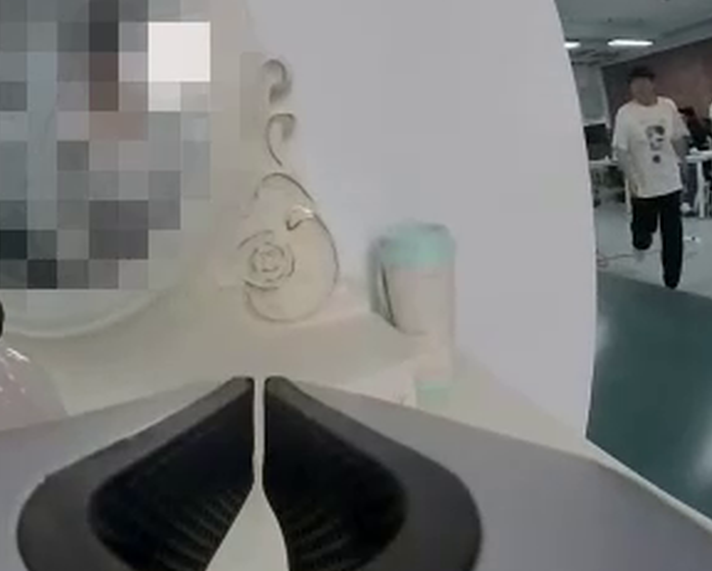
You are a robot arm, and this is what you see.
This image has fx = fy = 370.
**Question:** Say which is nearer to the lens: the point at (344, 152) or the point at (290, 512).
1. the point at (344, 152)
2. the point at (290, 512)
**Answer:** 2. the point at (290, 512)

**Question:** What distance separates the point at (369, 352) from the camera?
1. 30.0 inches
2. 16.0 inches
**Answer:** 2. 16.0 inches

**Question:** Find the real distance, not the image one, between the point at (80, 117) and the point at (1, 144).
1. 7.3 inches
2. 4.3 inches
**Answer:** 2. 4.3 inches

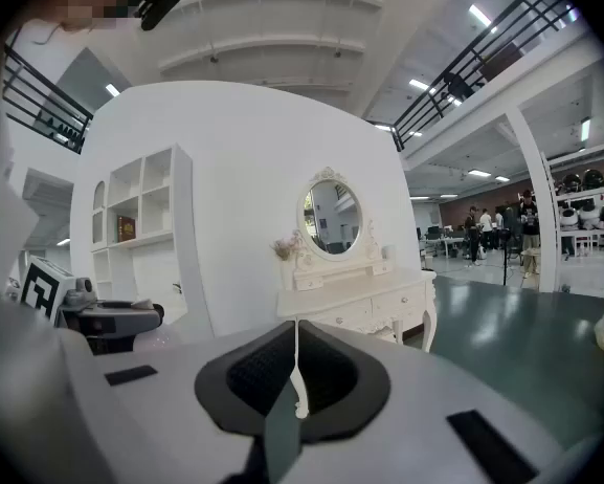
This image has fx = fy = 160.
**Question:** Say which is nearer to the lens: the point at (377, 158) or the point at (273, 234).
1. the point at (273, 234)
2. the point at (377, 158)
**Answer:** 1. the point at (273, 234)

**Question:** What distance separates the point at (222, 200) from the camera?
1. 24.6 inches
2. 42.2 inches
3. 14.3 inches
**Answer:** 2. 42.2 inches

**Question:** Find the real distance, not the image one, between the point at (198, 265) and the point at (377, 158).
1. 489.7 inches
2. 67.9 inches
3. 131.2 inches
4. 253.5 inches
**Answer:** 2. 67.9 inches

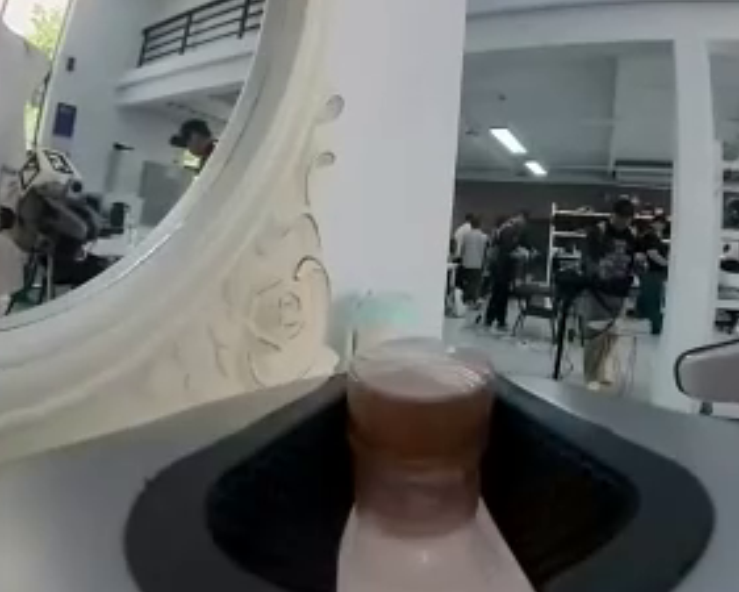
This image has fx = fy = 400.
**Question:** Say which is nearer to the lens: the point at (653, 395) or the point at (611, 93).
1. the point at (611, 93)
2. the point at (653, 395)
**Answer:** 2. the point at (653, 395)

**Question:** What distance separates the point at (516, 61) from the camera?
1. 99.7 inches
2. 69.8 inches
**Answer:** 1. 99.7 inches

**Question:** Find the real distance, not the image one, between the point at (716, 164) and the point at (579, 59).
1. 49.0 inches
2. 14.3 inches
3. 7.7 inches
4. 26.4 inches
**Answer:** 1. 49.0 inches

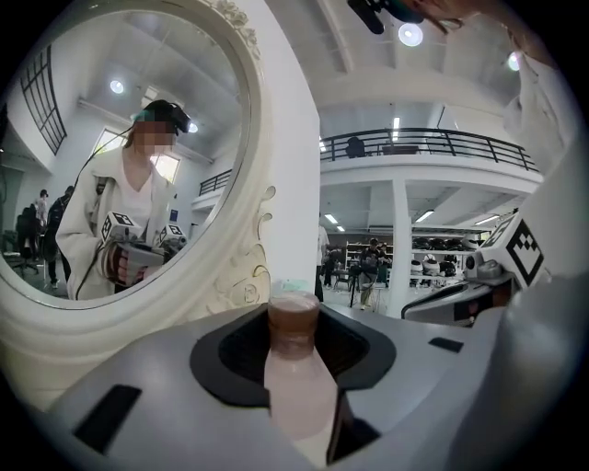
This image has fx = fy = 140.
**Question:** Say which is nearer to the lens: the point at (180, 264) or the point at (293, 254).
1. the point at (180, 264)
2. the point at (293, 254)
**Answer:** 1. the point at (180, 264)

**Question:** What distance separates the point at (260, 143) from the camera?
1. 9.7 inches
2. 18.7 inches
3. 36.1 inches
**Answer:** 1. 9.7 inches

**Question:** Find the real distance, not the image one, between the point at (328, 113) and the point at (293, 254).
1. 378.3 inches
2. 186.4 inches
3. 767.6 inches
**Answer:** 2. 186.4 inches

